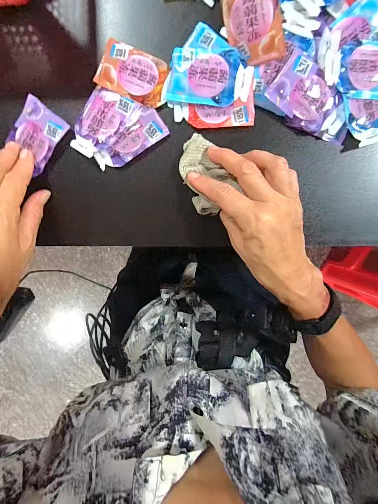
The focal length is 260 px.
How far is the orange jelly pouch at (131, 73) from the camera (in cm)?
25.6
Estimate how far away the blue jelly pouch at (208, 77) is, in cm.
25.0
